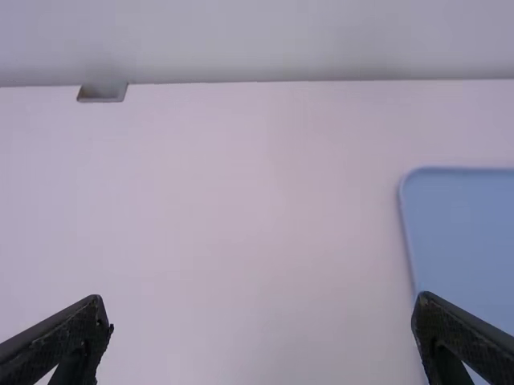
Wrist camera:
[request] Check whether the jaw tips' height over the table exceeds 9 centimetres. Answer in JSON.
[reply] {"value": true}
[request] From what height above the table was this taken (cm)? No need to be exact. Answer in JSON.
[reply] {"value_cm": 30}
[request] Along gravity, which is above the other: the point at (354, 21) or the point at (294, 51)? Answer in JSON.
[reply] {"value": "point at (354, 21)"}
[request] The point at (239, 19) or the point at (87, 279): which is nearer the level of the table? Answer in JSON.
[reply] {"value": "point at (87, 279)"}
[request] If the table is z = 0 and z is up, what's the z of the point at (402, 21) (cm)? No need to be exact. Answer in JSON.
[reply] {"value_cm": 7}
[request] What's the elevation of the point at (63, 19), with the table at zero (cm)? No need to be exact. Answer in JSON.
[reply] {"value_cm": 8}
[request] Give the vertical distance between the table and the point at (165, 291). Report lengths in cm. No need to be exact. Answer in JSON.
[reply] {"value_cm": 0}
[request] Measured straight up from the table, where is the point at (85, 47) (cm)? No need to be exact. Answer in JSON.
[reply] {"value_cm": 4}
